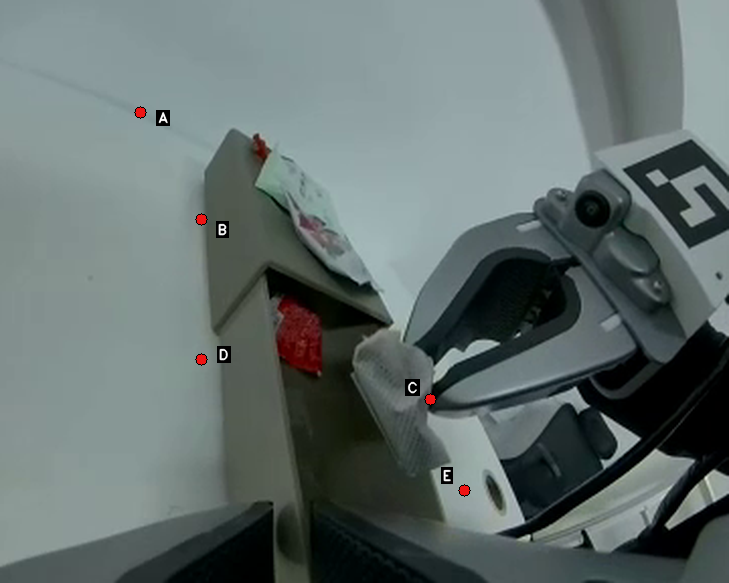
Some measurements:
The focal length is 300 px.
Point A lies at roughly 33 cm from the camera.
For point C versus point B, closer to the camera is point C.
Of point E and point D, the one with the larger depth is point E.
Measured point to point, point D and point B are 16 cm apart.
